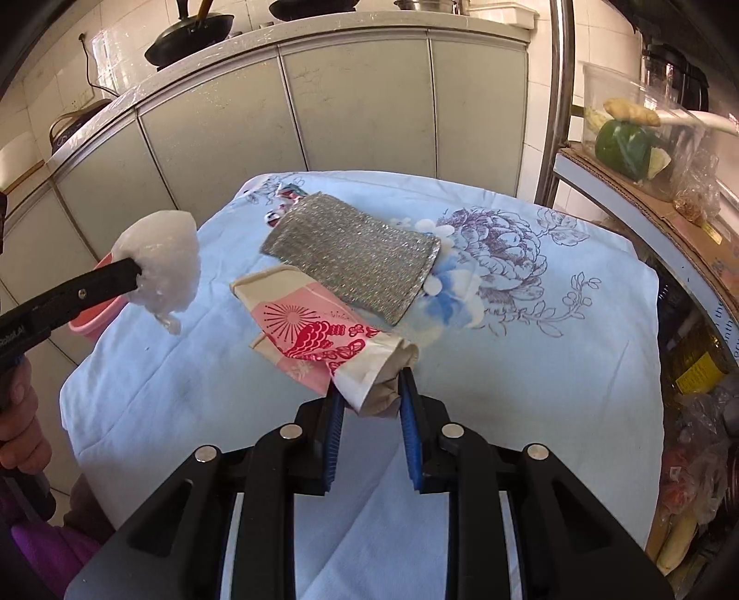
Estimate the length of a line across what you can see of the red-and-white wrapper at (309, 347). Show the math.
True span ≈ 4.2 cm
Edges: (291, 376), (340, 300)
Span in pixels = sqrt((340 - 291)^2 + (376 - 300)^2) = 90 px
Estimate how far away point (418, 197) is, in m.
0.283
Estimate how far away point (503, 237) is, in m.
0.238
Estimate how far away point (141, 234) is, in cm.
11.7
